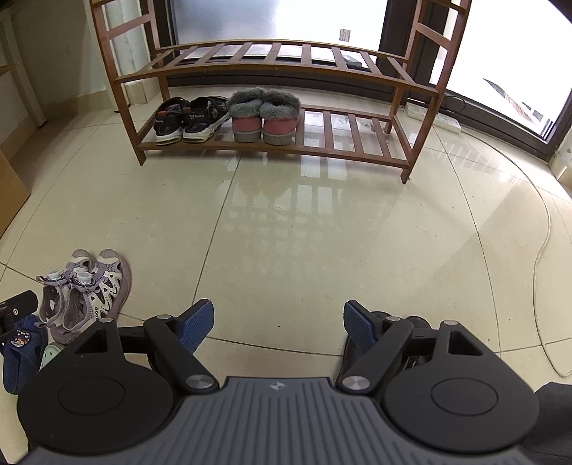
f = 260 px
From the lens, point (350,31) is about 668 mm away.
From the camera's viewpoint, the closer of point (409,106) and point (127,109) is point (127,109).
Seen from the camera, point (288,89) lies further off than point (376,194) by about 279 mm.
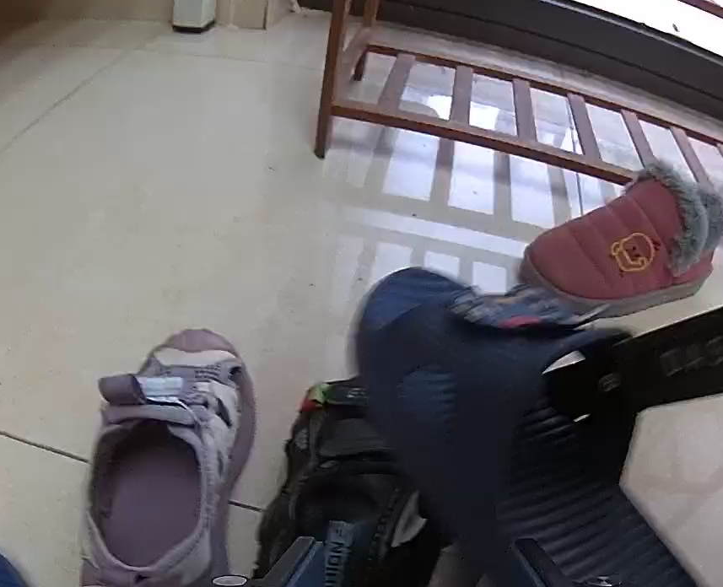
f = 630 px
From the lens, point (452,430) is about 181 mm away.
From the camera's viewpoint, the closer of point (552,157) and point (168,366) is point (168,366).
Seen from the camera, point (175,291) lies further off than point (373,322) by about 236 mm.
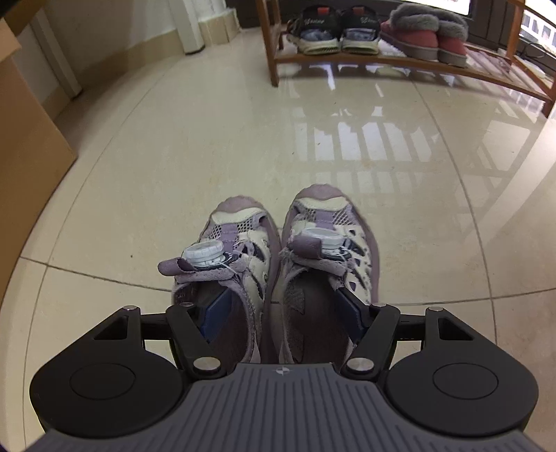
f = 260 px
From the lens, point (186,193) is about 315 mm away.
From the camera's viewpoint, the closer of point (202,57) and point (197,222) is point (197,222).
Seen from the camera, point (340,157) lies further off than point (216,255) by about 144 mm.
